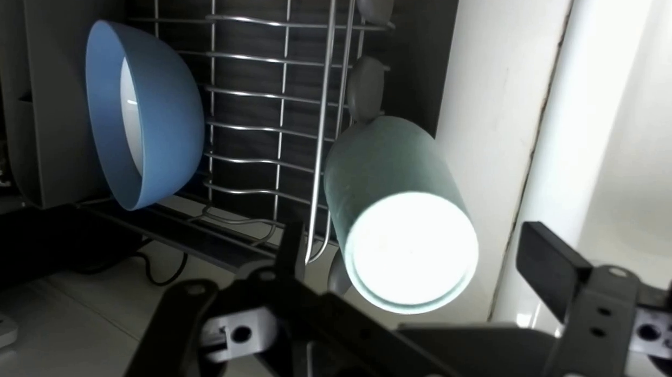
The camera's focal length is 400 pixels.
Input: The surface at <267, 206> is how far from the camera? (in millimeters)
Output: Around 412 mm.
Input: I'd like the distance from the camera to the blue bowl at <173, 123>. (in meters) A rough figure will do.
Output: Looks like 0.36 m.
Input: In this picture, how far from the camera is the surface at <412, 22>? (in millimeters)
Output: It's 319 mm away.
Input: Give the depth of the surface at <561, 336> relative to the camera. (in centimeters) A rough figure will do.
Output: Roughly 8 cm.
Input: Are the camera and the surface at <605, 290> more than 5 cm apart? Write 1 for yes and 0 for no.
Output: 1
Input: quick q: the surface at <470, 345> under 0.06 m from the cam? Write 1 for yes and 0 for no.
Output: 0
